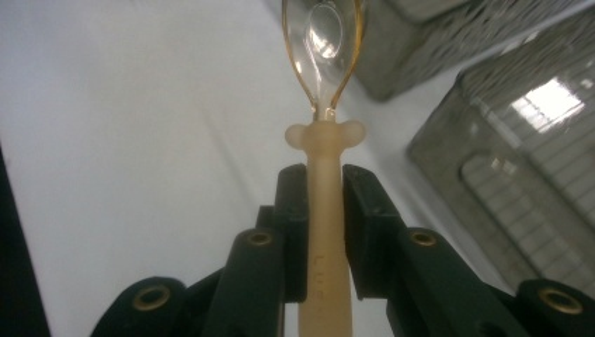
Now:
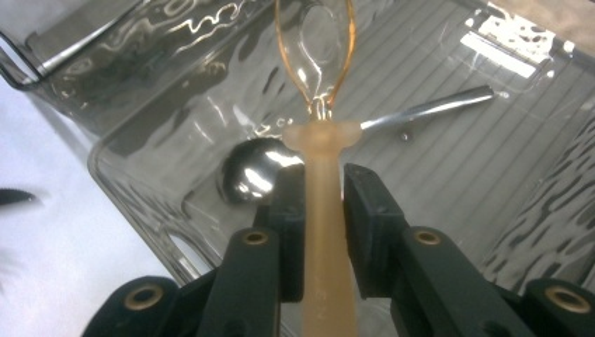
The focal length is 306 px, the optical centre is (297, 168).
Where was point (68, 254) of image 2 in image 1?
out of view
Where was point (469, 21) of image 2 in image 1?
out of view
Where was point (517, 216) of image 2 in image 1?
[498, 43]
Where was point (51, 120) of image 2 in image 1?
out of view
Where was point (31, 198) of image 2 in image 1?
out of view
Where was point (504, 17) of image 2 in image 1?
out of view
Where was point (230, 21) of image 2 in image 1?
out of view
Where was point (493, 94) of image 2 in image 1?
out of view
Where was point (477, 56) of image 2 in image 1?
out of view
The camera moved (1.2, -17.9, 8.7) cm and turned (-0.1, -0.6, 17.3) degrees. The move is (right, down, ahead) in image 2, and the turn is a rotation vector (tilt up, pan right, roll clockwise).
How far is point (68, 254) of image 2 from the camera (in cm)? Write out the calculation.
Same point in image 1: out of view, so can't triangulate
Depth by eye ~ 18.2 cm
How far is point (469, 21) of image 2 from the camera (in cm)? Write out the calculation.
Same point in image 1: out of view, so can't triangulate
Depth by eye ~ 21.8 cm
